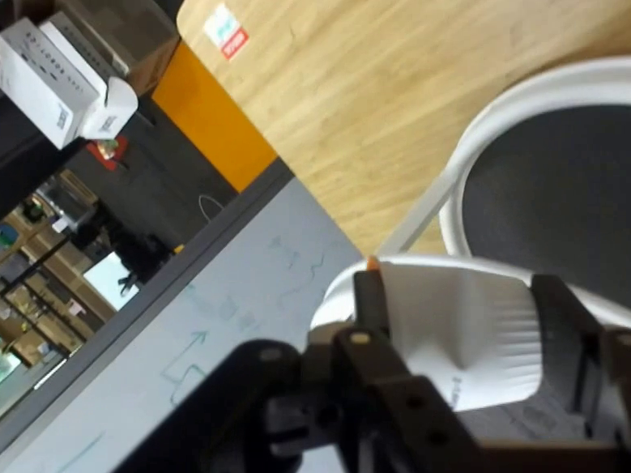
**Taking the white cup seen at (467, 347) as the closer one, how much farther is point (10, 129)?**
2.21 meters.

**In this image, which is closer: point (223, 157) or point (279, 33)?**
Point (279, 33).

**the depth at point (60, 187)?**
4.13 meters.

**Determine the distance from point (60, 187) to the white cup seen at (467, 347).**
4.36 meters.

**Has point (514, 262) got more than 0.8 meters of space between it and the camera? Write 1 for yes and 0 for no.**
0

